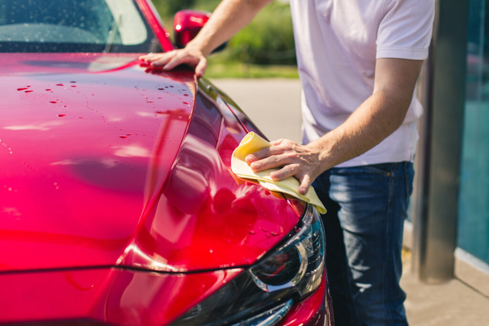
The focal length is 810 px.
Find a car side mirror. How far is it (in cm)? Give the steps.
Position in the image: (189, 26)
Edges: (173, 28), (207, 21)
Apparent size = √((207 - 173)² + (28 - 21)²) = 35 px
Actual size ≈ 12.8 cm
Distance from the camera = focal length × actual size / apparent size = 810 × 12.8 / 35 = 296.2 cm
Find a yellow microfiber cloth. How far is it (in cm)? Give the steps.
Position in the image: (264, 175)
Edges: (236, 148), (324, 212)
Apparent size = √((324 - 236)² + (212 - 148)²) = 109 px
Actual size ≈ 24.8 cm
Distance from the camera = focal length × actual size / apparent size = 810 × 24.8 / 109 = 184.3 cm
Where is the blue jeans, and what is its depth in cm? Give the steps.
Position in the image: (365, 240)
Edges: (365, 166), (366, 323)
Apparent size = √((366 - 365)² + (323 - 166)²) = 157 px
Actual size ≈ 46.1 cm
Distance from the camera = focal length × actual size / apparent size = 810 × 46.1 / 157 = 237.8 cm
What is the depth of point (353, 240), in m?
2.383
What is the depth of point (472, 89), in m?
3.575
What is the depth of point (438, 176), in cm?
336.1
